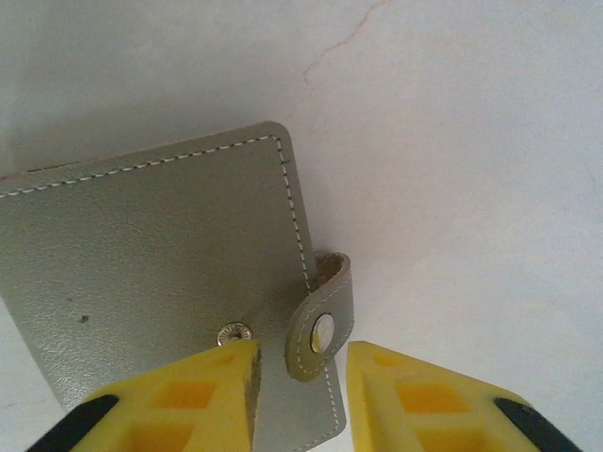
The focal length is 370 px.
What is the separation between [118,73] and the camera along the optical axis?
3.56 inches

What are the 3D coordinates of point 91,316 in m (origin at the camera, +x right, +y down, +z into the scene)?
(-0.050, 0.022, 0.089)

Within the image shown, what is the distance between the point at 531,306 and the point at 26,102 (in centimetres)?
17.3

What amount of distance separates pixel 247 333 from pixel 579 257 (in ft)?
0.406

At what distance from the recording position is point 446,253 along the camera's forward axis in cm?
12.4

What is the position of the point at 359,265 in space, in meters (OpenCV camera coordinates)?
(0.019, 0.013, 0.120)

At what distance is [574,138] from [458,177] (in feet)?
0.133

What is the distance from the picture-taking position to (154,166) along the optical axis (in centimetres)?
8.0

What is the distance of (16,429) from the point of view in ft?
0.392

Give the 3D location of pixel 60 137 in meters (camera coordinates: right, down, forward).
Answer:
(-0.061, -0.022, 0.093)

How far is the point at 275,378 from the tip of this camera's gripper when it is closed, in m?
0.017

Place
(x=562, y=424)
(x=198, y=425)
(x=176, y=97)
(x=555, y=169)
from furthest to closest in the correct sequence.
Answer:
(x=562, y=424), (x=555, y=169), (x=176, y=97), (x=198, y=425)

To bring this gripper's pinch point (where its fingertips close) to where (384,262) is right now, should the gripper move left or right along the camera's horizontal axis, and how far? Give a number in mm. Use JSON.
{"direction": "right", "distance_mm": 27}

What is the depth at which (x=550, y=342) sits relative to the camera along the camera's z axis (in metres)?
0.147

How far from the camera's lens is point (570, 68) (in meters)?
0.110

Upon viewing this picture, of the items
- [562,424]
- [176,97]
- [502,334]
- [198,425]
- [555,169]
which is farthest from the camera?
[562,424]

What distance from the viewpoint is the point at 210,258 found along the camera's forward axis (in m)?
0.089

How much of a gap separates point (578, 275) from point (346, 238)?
0.094m

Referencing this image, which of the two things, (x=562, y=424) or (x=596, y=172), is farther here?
(x=562, y=424)

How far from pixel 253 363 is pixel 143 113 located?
0.222 feet

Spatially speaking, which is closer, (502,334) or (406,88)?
(406,88)

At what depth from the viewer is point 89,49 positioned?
8.8 cm

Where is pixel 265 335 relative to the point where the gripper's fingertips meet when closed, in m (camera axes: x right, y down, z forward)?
(-0.011, -0.004, 0.005)

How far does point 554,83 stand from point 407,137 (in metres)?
0.048

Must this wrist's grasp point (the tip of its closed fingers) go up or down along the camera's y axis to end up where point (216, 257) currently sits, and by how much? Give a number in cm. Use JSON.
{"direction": "up", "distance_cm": 2.6}

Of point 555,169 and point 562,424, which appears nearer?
point 555,169

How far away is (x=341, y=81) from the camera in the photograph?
10.0 centimetres
